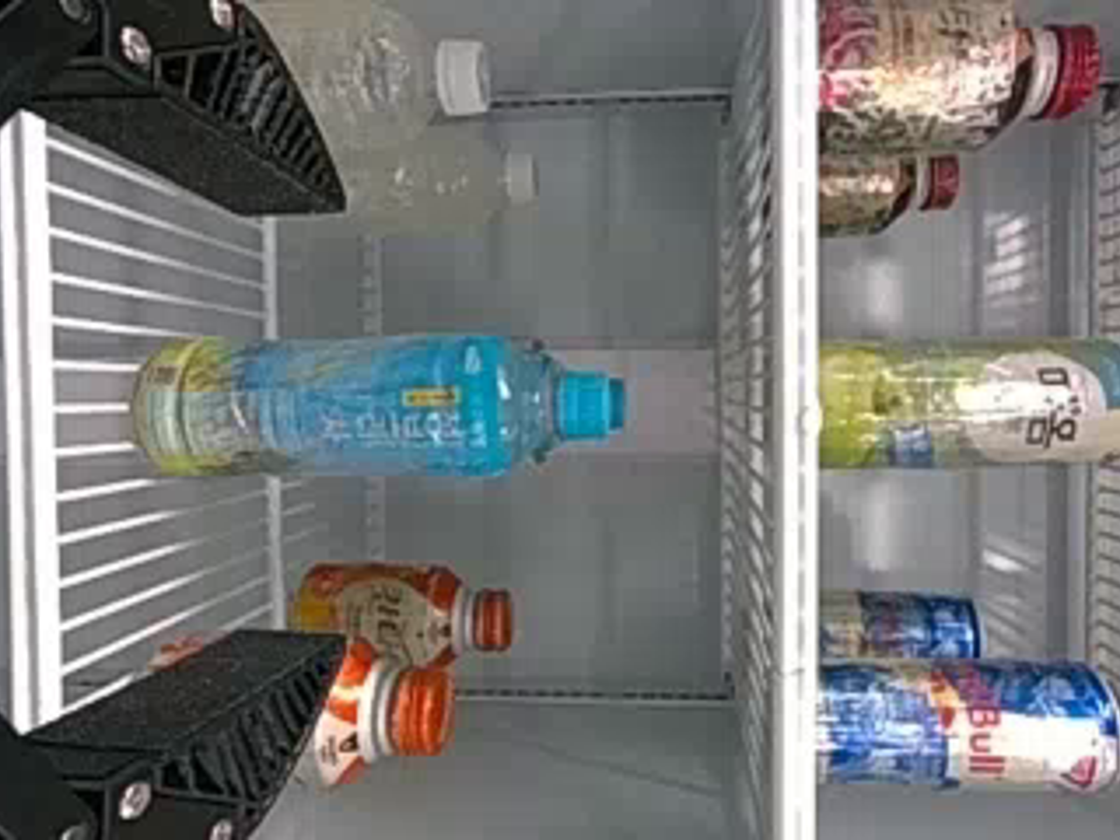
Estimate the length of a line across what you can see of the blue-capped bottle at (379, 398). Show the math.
Actual size ≈ 5.9 cm
Opposite edges: (379, 341), (379, 474)
Size in pixels = 474 - 341 = 133 px
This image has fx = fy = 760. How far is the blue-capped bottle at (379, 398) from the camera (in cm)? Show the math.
Distance = focal length * actual size / size in pixels = 760 * 5.9 / 133 = 33.7 cm
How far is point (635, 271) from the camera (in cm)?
61.4
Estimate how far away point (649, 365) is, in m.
0.607
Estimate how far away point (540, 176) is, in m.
0.614
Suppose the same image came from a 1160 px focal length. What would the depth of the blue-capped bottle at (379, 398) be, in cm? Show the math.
Distance = focal length * actual size / size in pixels = 1160 * 5.9 / 133 = 51.5 cm
